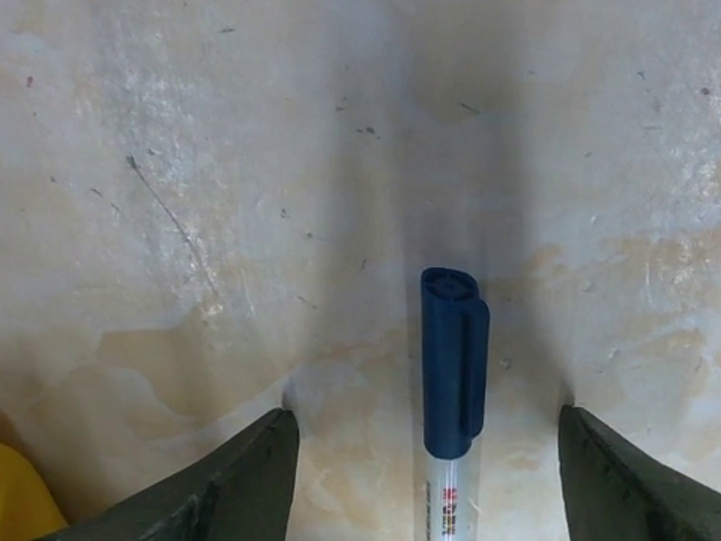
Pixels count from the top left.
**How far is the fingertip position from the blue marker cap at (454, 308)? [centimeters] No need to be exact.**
The blue marker cap at (454, 308) lies roughly 3 cm from the fingertips.

